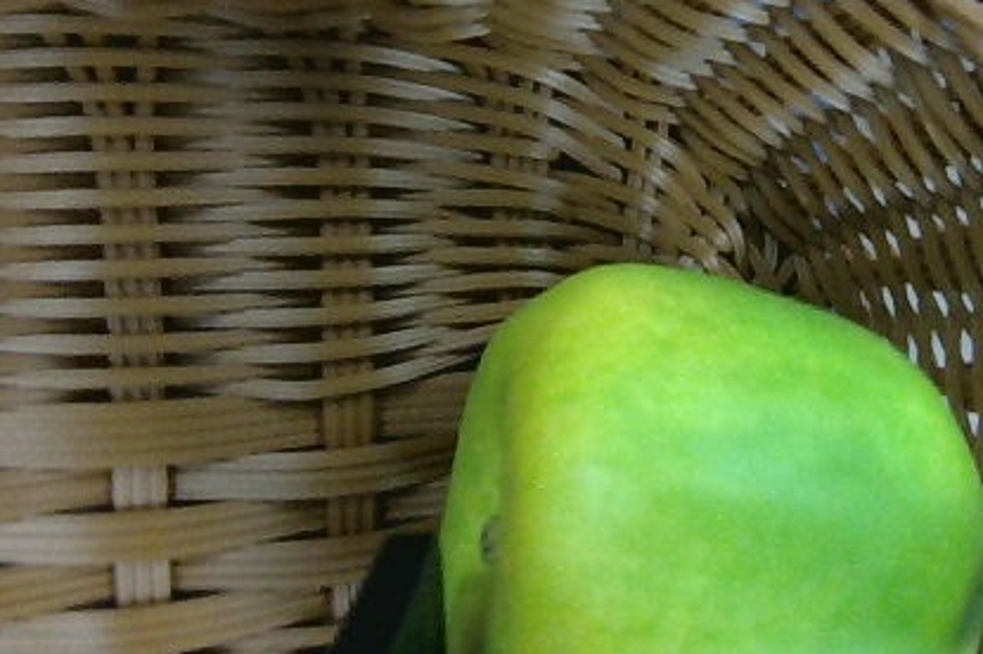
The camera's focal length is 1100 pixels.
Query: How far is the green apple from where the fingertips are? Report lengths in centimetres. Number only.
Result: 2.2
